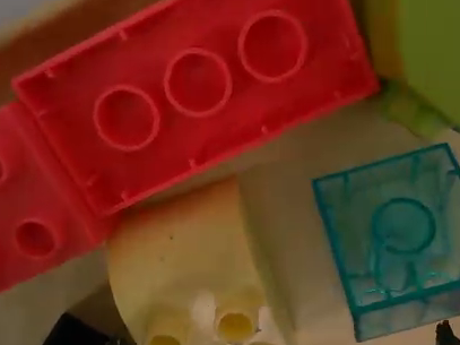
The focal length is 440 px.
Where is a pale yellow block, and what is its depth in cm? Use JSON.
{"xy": [201, 289], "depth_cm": 9.8}
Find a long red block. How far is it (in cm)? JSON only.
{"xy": [198, 79], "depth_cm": 8.9}
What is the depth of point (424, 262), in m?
0.097
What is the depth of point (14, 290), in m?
0.118
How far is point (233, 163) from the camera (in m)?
0.108
